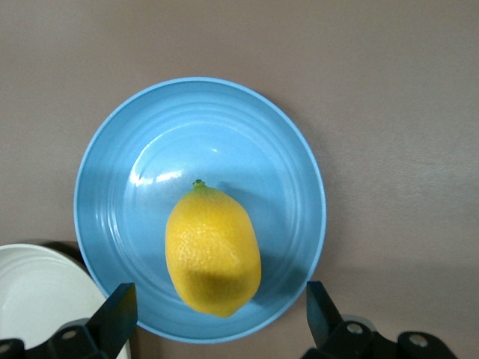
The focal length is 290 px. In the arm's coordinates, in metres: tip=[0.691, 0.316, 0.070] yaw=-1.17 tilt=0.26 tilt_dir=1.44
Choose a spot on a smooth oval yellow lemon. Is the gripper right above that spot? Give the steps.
Smooth oval yellow lemon: at (213, 252)
Going straight down, the gripper lands at: (225, 281)
Offset right in the image: about -0.007 m
Offset up in the image: about 0.018 m
Image right, in the arm's axes = (cos(yaw), sin(yaw)) = (cos(-1.17), sin(-1.17)) = (0.390, -0.921)
Image up, in the arm's axes = (-sin(yaw), cos(yaw)) = (0.921, 0.390)
Move = offset right * image right + offset up * image up = -0.007 * (0.390, -0.921) + 0.018 * (0.921, 0.390) = (0.014, 0.013) m
Target = tip + move = (0.691, 0.316) + (0.014, 0.013) = (0.705, 0.329) m
Length of the move = sqrt(0.014^2 + 0.013^2) = 0.019 m
Lined up (within 0.02 m)? 0.019 < 0.02, so yes
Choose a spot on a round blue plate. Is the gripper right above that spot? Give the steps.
Round blue plate: at (113, 180)
Going straight down, the gripper lands at: (225, 281)
Offset right in the image: about -0.110 m
Offset up in the image: about 0.063 m
Image right, in the arm's axes = (cos(yaw), sin(yaw)) = (cos(-1.17), sin(-1.17)) = (0.390, -0.921)
Image up, in the arm's axes = (-sin(yaw), cos(yaw)) = (0.921, 0.390)
Move = offset right * image right + offset up * image up = -0.110 * (0.390, -0.921) + 0.063 * (0.921, 0.390) = (0.015, 0.126) m
Target = tip + move = (0.691, 0.316) + (0.015, 0.126) = (0.706, 0.442) m
Length of the move = sqrt(0.015^2 + 0.126^2) = 0.127 m
Lined up (within 0.02 m)? 0.127 >= 0.02, so no
